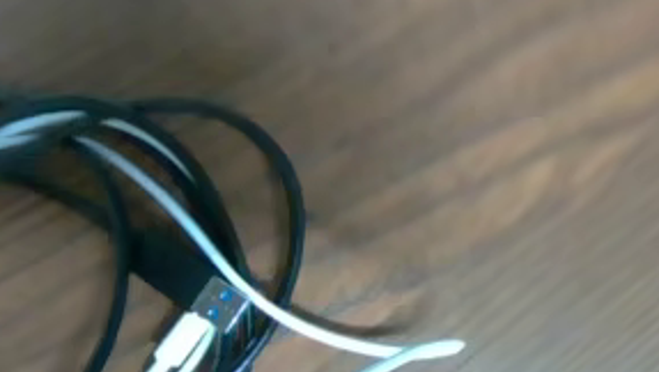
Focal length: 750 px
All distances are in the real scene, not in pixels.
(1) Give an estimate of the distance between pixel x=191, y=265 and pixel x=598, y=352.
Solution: about 13.4 centimetres
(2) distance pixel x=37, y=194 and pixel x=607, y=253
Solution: about 18.3 centimetres
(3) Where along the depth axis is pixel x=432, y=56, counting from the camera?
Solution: about 25.9 centimetres
